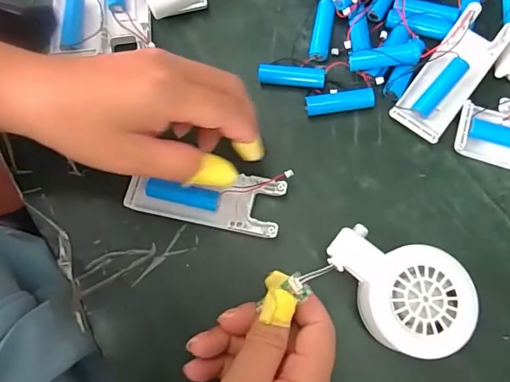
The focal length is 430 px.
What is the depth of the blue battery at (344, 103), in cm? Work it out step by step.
Endpoints: (305, 107), (374, 96)
Actual size ≈ 5.2 cm
Size in the image = √((374 - 305)² + (107 - 96)²) = 70 px
Distance = focal length × actual size / size in the image = 430 × 5.2 / 70 = 31.9 cm
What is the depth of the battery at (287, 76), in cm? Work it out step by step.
Endpoints: (257, 73), (325, 78)
Actual size ≈ 5.2 cm
Size in the image = √((325 - 257)² + (78 - 73)²) = 68 px
Distance = focal length × actual size / size in the image = 430 × 5.2 / 68 = 32.9 cm
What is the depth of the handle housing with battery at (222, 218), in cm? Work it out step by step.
Endpoints: (125, 194), (278, 226)
Actual size ≈ 10.9 cm
Size in the image = √((278 - 125)² + (226 - 194)²) = 156 px
Distance = focal length × actual size / size in the image = 430 × 10.9 / 156 = 30.0 cm
